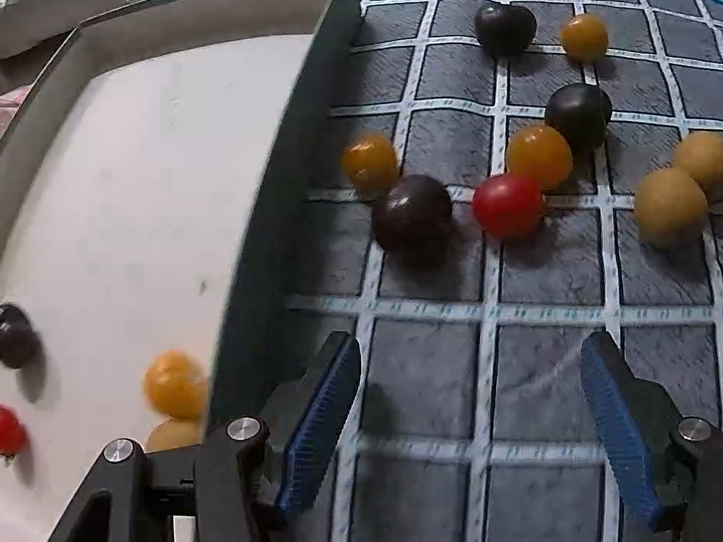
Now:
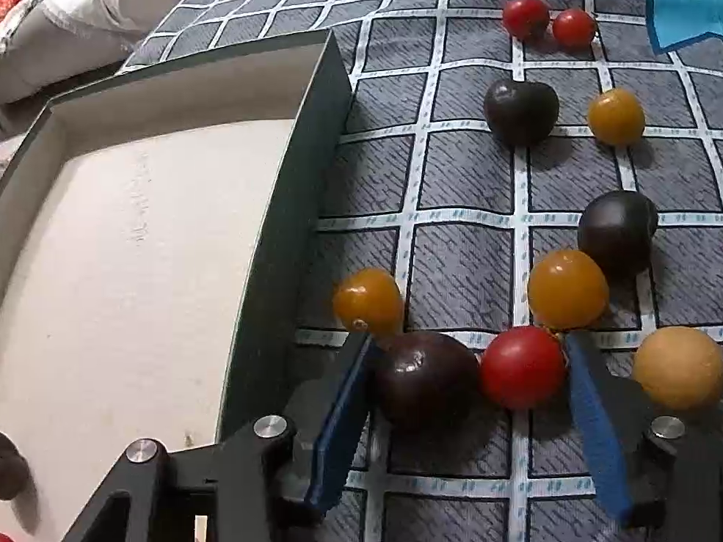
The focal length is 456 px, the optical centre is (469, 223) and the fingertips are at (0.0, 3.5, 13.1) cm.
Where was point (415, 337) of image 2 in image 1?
[409, 176]
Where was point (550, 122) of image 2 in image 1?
[528, 39]
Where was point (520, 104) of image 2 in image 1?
[502, 21]
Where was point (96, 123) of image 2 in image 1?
[128, 40]
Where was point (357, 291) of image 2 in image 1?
[361, 148]
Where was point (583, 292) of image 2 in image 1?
[552, 157]
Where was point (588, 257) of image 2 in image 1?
[555, 130]
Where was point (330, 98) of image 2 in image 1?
[346, 14]
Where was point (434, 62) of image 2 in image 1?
out of view
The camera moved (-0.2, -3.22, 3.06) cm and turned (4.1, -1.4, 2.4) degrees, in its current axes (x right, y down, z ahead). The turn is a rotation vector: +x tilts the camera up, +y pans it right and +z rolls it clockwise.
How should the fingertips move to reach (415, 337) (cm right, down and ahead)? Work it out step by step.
Match in image 1: (409, 176)
Lens distortion: small
With the camera's turn undone = (409, 176) rotated by (-4.1, 1.4, -2.4) degrees = (419, 211)
Shift in y = 211 - 337 = -126 px
Pixels from centre = 211 - 223 = -12 px
Depth = (focal length * move down - pixels from centre * move ahead) / shift = (456 * (-3.22) - (-12) * 3.06) / (-126) = (-1468.32 - (-36.72)) / (-126) = -1431.6 / (-126) = 11.4 cm
Right of the camera = (x - centre x) * depth / focal length = (415 - 469) * 11.4 / 456 = -1.4 cm
Down from the camera = (y - centre y) * depth / focal length = (337 - 223) * 11.4 / 456 = 2.9 cm
Offset = (right, down, depth) - fingertips = (-1.4, 2.9, 11.4) - (0.0, 3.5, 13.1) = (-1.4, -0.6, -1.7) cm
Between the fingers? maybe
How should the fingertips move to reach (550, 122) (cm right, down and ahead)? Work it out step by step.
Match in image 1: (528, 39)
Lens distortion: too large to triangulate
Depth by eye ≈ 16.1 cm
Right of the camera = (x - centre x) * depth / focal length = (550 - 469) * 16.1 / 456 = 2.9 cm
Down from the camera = (y - centre y) * depth / focal length = (122 - 223) * 16.1 / 456 = -3.6 cm
Offset = (right, down, depth) - fingertips = (2.9, -3.6, 16.1) - (0.0, 3.5, 13.1) = (2.9, -7.1, 3.0) cm
Between the fingers? no
